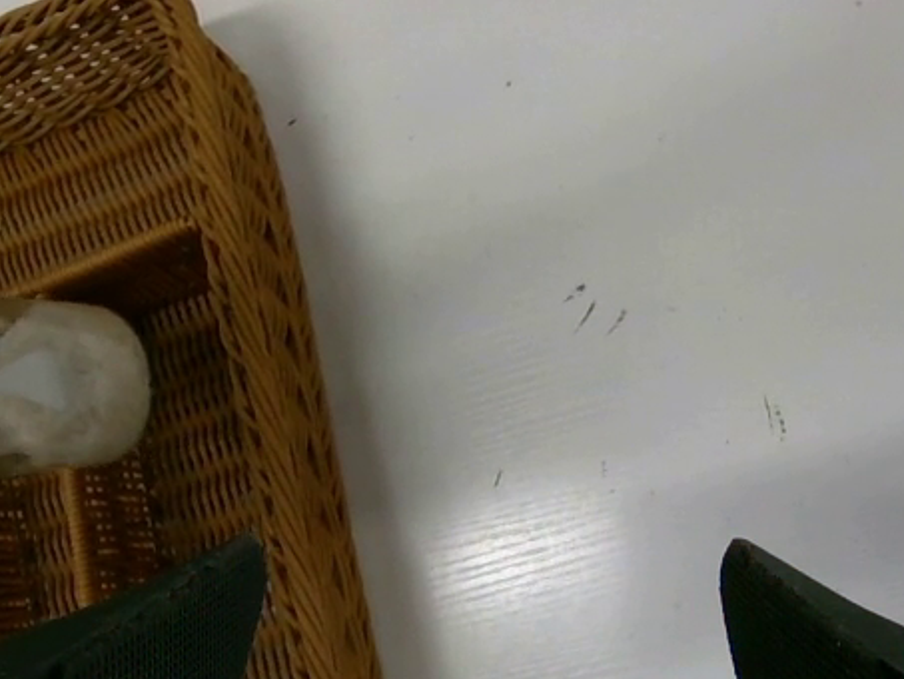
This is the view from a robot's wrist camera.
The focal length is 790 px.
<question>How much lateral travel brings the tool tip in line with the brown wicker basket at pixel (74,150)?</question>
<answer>230 mm left</answer>
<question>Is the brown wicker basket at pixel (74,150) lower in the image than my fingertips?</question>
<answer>No</answer>
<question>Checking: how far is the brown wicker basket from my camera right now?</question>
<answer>About 407 mm</answer>
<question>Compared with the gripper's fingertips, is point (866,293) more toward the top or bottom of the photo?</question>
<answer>Top</answer>
